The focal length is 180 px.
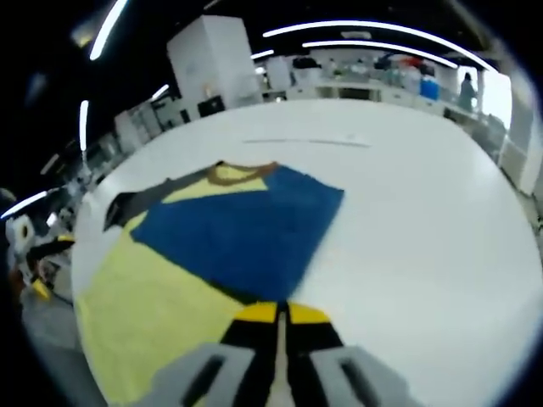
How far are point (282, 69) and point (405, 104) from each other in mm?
1564

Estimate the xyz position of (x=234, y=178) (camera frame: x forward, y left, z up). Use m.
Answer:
(0.269, 0.069, 0.066)

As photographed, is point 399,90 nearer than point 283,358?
No

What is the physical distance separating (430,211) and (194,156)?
52.3cm

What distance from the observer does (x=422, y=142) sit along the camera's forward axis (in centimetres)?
27.7

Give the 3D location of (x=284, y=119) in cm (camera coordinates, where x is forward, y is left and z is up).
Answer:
(50.4, -1.9, 32.1)

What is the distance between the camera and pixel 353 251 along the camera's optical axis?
0.488 ft

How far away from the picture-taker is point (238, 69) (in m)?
2.084

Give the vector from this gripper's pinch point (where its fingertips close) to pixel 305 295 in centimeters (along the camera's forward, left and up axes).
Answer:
(0.3, -0.9, -0.3)

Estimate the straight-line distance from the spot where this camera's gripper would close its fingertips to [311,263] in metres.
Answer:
0.034

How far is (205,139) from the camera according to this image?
0.548 metres

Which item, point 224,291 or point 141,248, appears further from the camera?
point 141,248

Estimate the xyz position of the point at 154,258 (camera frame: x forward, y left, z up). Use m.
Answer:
(0.186, 0.159, -0.048)

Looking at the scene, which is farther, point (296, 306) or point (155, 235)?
point (155, 235)

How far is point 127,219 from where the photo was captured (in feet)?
0.914

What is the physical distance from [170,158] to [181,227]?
440 millimetres

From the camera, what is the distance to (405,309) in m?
0.100

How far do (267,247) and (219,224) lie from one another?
0.072 metres

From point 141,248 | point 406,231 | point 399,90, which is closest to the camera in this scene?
point 406,231

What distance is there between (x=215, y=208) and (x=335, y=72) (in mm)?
5201

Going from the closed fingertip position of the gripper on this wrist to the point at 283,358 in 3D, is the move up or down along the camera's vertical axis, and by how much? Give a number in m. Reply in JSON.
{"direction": "down", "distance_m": 0.038}

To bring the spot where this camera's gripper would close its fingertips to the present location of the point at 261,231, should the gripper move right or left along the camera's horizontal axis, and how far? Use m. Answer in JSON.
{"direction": "left", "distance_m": 0.028}

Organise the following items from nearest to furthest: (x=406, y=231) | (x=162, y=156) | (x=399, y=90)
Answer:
(x=406, y=231) → (x=162, y=156) → (x=399, y=90)

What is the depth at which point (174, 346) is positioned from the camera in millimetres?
107

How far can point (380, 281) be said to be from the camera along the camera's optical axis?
0.123m

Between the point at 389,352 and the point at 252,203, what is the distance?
0.207m

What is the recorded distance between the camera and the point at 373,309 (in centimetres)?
10.9
